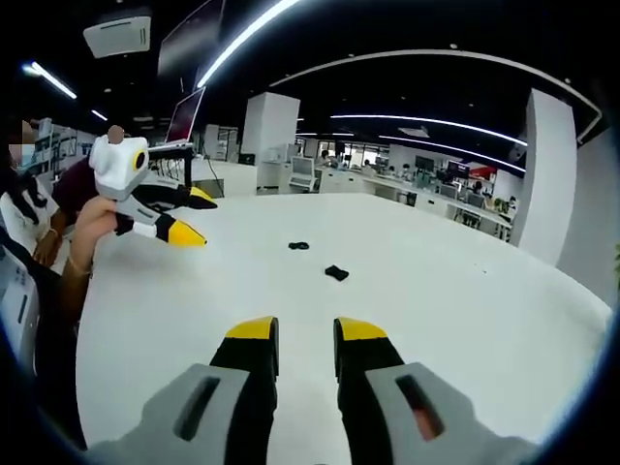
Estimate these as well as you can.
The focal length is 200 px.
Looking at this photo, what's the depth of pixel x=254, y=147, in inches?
About 181.1 inches.
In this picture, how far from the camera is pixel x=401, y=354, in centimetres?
About 15.3 centimetres.
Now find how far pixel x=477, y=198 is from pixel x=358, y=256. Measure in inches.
About 154.2 inches.
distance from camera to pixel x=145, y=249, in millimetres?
About 266 millimetres.
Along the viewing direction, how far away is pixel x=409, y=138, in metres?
About 4.492 metres.
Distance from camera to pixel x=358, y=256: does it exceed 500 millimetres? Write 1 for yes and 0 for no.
0
